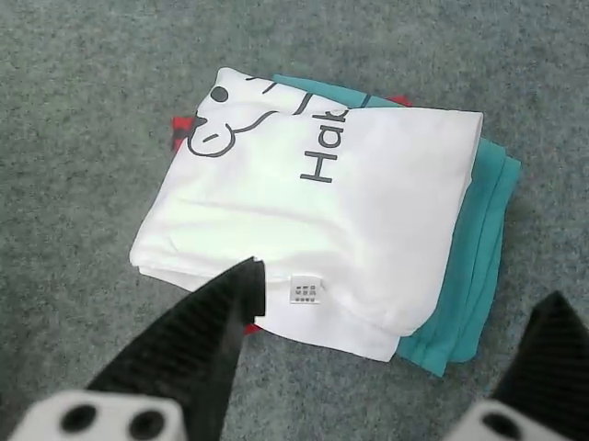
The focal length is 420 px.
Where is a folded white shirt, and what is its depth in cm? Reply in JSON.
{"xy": [313, 211], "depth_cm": 21.5}
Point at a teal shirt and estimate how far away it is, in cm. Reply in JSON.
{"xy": [479, 266], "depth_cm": 23.3}
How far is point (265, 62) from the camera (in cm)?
30.8
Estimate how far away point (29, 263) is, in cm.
28.4
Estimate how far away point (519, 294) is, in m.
0.295
